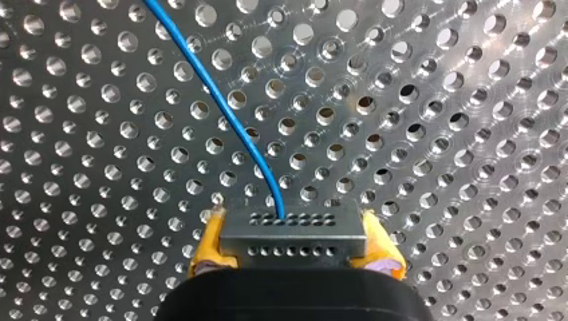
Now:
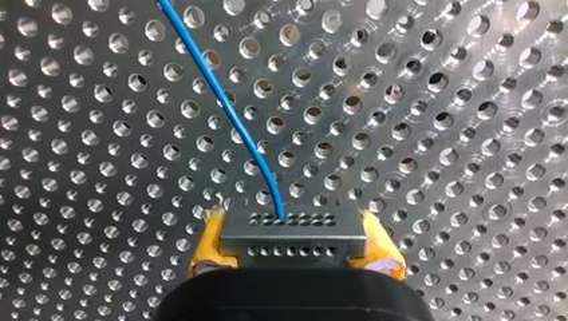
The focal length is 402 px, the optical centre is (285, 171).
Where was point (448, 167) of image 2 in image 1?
[462, 170]
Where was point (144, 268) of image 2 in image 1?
[147, 276]
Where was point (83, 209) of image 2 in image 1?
[86, 214]
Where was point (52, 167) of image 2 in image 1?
[55, 171]
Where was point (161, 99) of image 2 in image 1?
[170, 100]
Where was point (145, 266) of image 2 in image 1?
[149, 274]
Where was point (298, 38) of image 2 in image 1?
[311, 36]
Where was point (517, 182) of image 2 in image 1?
[532, 184]
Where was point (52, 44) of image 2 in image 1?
[58, 43]
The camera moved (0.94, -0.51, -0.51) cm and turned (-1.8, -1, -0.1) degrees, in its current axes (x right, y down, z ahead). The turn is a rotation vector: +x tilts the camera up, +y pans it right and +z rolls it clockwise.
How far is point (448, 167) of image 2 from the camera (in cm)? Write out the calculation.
Same point in image 1: (462, 170)
Lens distortion: small
With the camera's turn undone = (462, 170) rotated by (1.8, 1, 0.1) degrees = (471, 158)
Disparity in x = 471 - 448 = 23 px
Pixels from centre = 471 - 285 = 186 px
Depth = (focal length * move right - pixels from centre * move ahead) / disparity = (402 * 0.94 - 186 * (-0.51)) / 23 = (377.88 - (-94.86)) / 23 = 472.74 / 23 = 20.6 cm
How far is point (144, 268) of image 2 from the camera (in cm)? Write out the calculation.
Same point in image 1: (147, 276)
Lens distortion: small
With the camera's turn undone = (147, 276) rotated by (1.8, 1, 0.1) degrees = (156, 262)
Disparity in x = 156 - 144 = 12 px
Pixels from centre = 156 - 285 = -129 px
Depth = (focal length * move right - pixels from centre * move ahead) / disparity = (402 * 0.94 - (-129) * (-0.51)) / 12 = (377.88 - 65.79) / 12 = 312.09 / 12 = 26.0 cm
